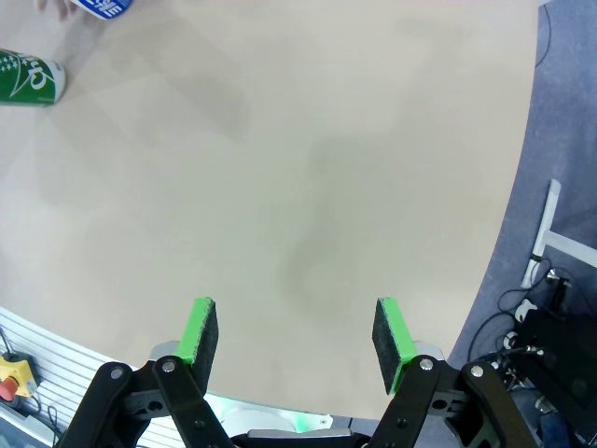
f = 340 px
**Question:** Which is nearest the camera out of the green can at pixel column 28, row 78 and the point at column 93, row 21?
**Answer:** the green can at pixel column 28, row 78

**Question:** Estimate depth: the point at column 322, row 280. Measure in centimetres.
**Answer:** 33.1 centimetres

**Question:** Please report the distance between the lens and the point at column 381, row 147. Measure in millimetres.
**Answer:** 305 millimetres

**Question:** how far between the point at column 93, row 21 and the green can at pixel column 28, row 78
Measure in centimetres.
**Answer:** 10.8 centimetres

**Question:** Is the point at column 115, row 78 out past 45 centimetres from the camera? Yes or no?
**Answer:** no

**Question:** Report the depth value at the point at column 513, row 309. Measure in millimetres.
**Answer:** 1261 millimetres

